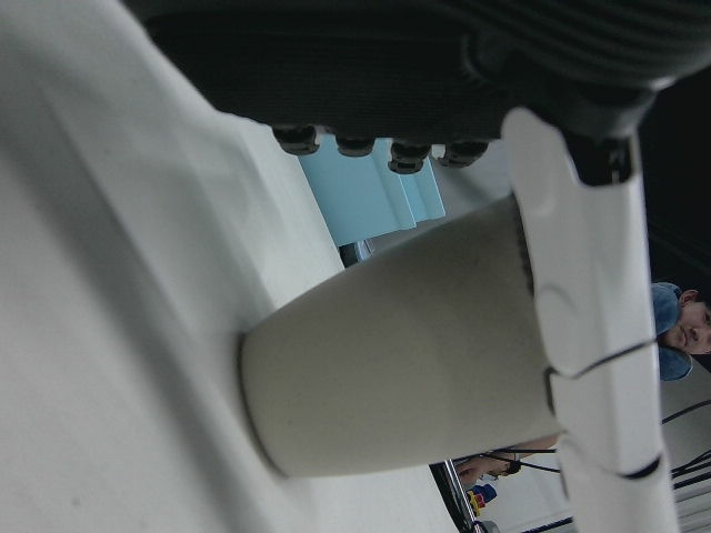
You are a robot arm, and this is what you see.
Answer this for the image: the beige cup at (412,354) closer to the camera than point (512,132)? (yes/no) no
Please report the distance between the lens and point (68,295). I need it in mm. 97 millimeters
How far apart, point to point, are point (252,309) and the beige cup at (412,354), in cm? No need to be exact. 8 centimeters
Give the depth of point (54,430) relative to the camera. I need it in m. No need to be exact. 0.08 meters
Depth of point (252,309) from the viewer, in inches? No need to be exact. 8 inches
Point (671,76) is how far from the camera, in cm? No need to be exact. 6 centimeters
